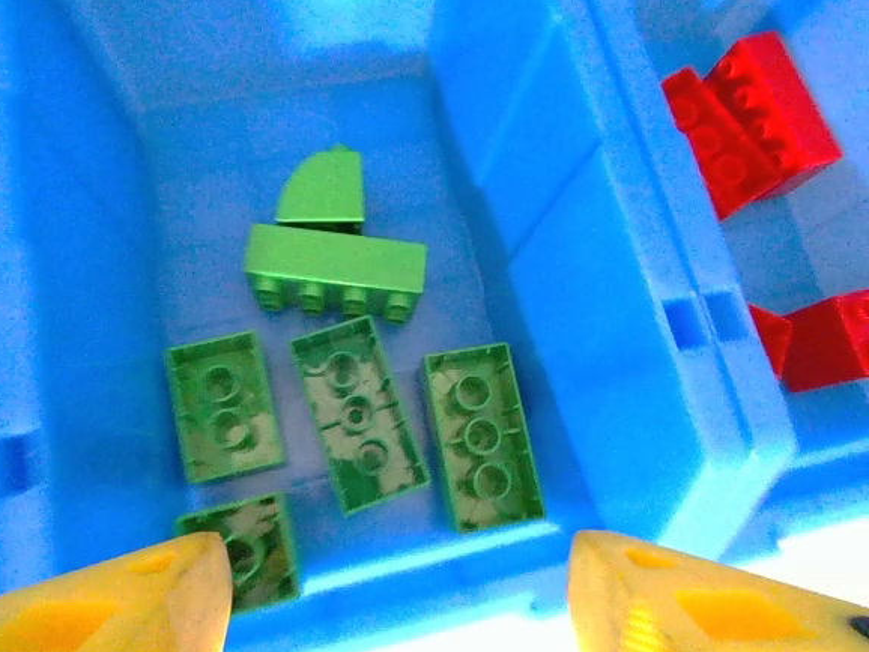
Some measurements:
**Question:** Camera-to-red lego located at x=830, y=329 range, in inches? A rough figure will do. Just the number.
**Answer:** 9

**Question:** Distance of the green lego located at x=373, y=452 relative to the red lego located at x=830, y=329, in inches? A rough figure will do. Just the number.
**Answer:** 7

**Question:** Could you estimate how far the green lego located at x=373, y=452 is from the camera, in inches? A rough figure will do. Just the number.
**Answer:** 8

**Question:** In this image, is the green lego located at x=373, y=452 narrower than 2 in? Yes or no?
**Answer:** Yes.

